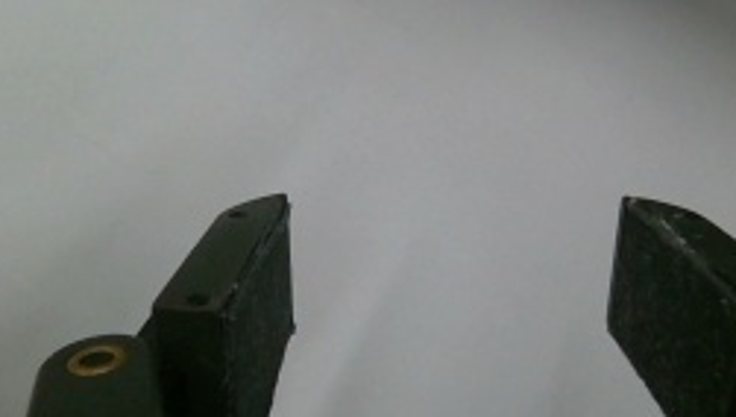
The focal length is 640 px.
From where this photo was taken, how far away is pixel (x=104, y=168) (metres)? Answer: 0.194 m
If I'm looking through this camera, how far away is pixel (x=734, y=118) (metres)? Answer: 0.254 m
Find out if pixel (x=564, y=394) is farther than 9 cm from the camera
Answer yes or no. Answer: yes
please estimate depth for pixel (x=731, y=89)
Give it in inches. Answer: 10.3 in
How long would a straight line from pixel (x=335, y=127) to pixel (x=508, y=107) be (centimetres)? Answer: 6.6 cm
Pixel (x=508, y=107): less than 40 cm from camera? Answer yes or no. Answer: yes
